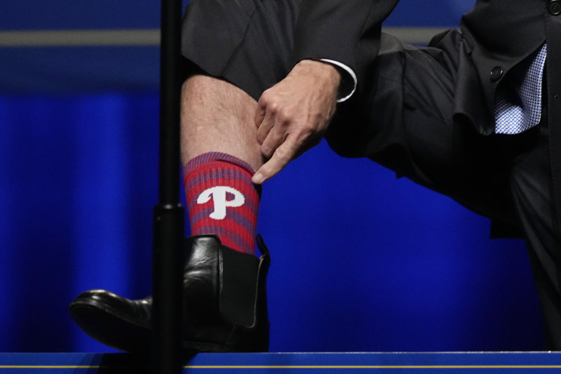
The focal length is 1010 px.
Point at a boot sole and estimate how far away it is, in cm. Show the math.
Position in the image: (131, 331)
Edge pixels: (72, 316), (262, 350)
Size in the image = √((262 − 72)² + (350 − 316)²) = 193 px
True size ≈ 25.9 cm
Depth = focal length × true size / size in the image = 1010 × 25.9 / 193 = 135.5 cm
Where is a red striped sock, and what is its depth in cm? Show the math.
Position in the image: (222, 199)
Edge pixels: (203, 154), (244, 252)
Size in the image = √((244 − 203)² + (252 − 154)²) = 106 px
True size ≈ 16.5 cm
Depth = focal length × true size / size in the image = 1010 × 16.5 / 106 = 157.2 cm
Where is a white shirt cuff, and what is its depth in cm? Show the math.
Position in the image: (350, 73)
Edge pixels: (333, 60), (352, 95)
Size in the image = √((352 − 333)² + (95 − 60)²) = 40 px
True size ≈ 6.4 cm
Depth = focal length × true size / size in the image = 1010 × 6.4 / 40 = 161.6 cm
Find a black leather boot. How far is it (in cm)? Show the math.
Position in the image: (205, 304)
Edge pixels: (79, 324), (266, 291)
Size in the image = √((266 − 79)² + (324 − 291)²) = 190 px
True size ≈ 27.3 cm
Depth = focal length × true size / size in the image = 1010 × 27.3 / 190 = 145.1 cm
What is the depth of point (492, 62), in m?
1.74
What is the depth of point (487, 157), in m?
1.83
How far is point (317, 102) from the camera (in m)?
1.55
